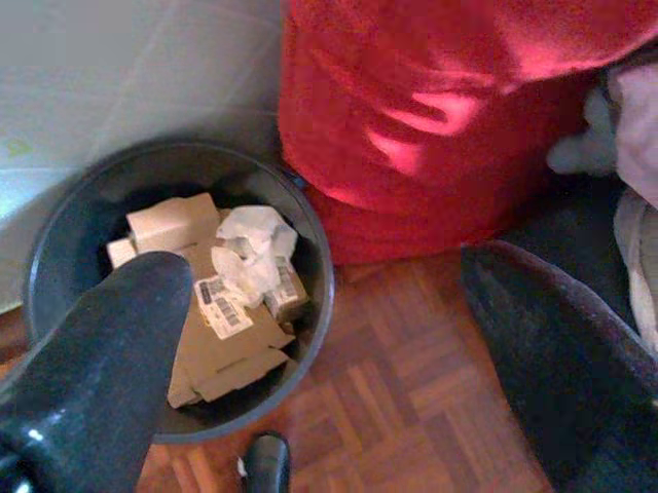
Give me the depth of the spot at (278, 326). ~21.3 inches
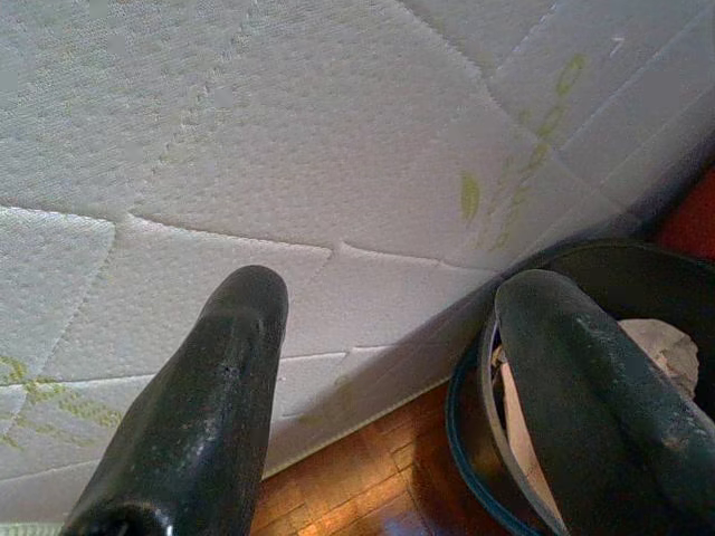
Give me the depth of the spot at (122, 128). ~5.1 inches
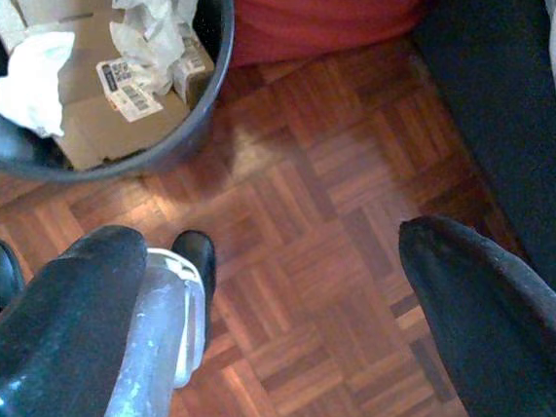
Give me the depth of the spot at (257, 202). ~25.2 inches
